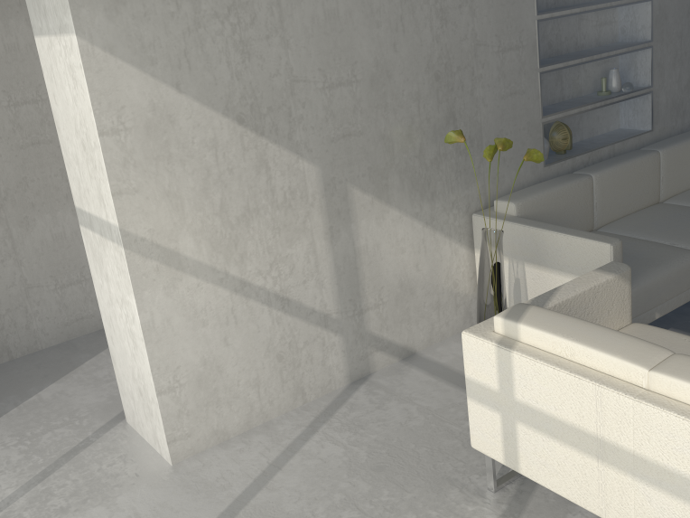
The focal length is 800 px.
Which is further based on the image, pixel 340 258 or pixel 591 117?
pixel 591 117

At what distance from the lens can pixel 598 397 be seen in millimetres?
2178

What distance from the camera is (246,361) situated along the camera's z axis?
10.7ft

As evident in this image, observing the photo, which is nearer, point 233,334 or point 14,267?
point 233,334

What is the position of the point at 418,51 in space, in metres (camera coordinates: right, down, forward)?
(0.32, -0.90, 3.46)

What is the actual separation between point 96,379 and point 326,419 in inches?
52.0

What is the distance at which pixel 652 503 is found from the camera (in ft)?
6.99

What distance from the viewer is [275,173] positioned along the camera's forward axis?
317cm

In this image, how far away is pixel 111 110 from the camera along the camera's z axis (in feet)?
9.02

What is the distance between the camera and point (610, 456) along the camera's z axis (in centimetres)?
221

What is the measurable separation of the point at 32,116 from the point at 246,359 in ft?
6.21

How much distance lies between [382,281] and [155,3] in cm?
153

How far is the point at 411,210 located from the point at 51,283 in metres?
2.07

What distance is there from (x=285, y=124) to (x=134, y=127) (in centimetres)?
61

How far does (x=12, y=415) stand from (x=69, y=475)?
0.72m

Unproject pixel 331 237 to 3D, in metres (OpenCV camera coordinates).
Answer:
(-0.06, -0.09, 3.39)

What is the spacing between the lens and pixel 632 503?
2.19 m

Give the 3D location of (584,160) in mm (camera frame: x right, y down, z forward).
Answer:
(1287, -529, 4258)

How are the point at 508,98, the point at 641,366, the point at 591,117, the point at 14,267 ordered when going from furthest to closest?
the point at 591,117
the point at 14,267
the point at 508,98
the point at 641,366

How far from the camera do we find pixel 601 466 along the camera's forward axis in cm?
225

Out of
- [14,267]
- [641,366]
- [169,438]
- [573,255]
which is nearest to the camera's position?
[641,366]

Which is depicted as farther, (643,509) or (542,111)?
(542,111)

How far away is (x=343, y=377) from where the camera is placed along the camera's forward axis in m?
3.58
